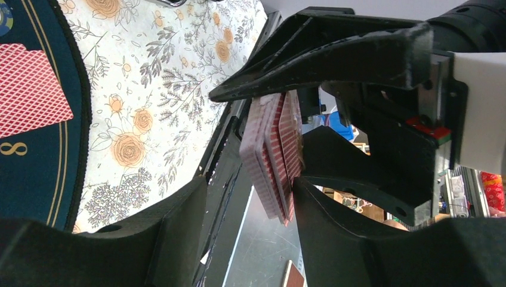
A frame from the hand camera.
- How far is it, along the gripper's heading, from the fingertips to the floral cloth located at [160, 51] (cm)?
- About 24.1 centimetres.
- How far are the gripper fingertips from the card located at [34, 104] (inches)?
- About 8.2 inches.
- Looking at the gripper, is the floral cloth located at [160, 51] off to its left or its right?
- Left.
